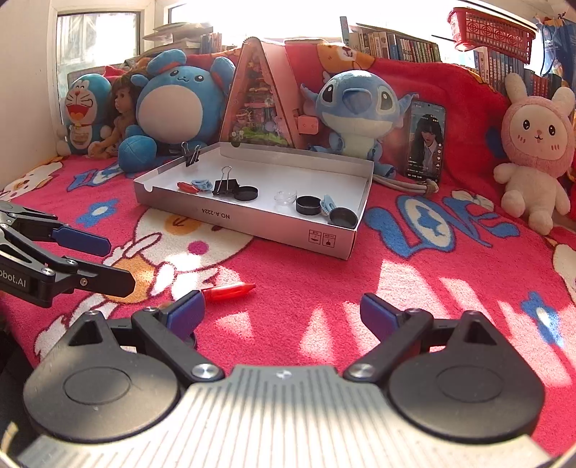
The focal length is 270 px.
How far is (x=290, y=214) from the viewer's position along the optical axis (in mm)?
334

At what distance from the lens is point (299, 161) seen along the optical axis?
46.6 centimetres

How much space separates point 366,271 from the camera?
0.817ft

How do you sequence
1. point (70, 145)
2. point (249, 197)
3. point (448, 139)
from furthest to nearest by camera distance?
point (70, 145)
point (448, 139)
point (249, 197)

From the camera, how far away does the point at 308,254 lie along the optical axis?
270 millimetres

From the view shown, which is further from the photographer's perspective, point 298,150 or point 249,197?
point 298,150

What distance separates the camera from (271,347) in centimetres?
18.0

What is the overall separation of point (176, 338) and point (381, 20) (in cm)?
79.0

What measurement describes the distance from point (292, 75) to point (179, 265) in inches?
17.56

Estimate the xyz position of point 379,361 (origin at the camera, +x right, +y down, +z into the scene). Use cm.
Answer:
(2.4, 3.3, 5.9)

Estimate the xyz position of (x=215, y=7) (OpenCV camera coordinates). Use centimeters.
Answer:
(-24.3, -77.8, 67.7)

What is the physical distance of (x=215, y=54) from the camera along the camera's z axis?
49.7 cm

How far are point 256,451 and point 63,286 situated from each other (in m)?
0.15

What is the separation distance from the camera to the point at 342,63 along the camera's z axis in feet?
1.51

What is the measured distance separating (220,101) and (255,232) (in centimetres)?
35.6

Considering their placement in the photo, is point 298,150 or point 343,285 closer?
point 343,285

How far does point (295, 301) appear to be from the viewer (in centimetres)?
21.8

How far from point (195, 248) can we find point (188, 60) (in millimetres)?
473

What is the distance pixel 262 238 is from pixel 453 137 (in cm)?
43.2

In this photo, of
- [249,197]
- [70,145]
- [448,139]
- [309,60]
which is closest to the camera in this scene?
[249,197]

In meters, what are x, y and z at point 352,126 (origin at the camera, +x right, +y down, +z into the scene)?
(0.113, -0.173, 0.417)

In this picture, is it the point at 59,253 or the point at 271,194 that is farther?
the point at 271,194

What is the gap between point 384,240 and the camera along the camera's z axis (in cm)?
29.2
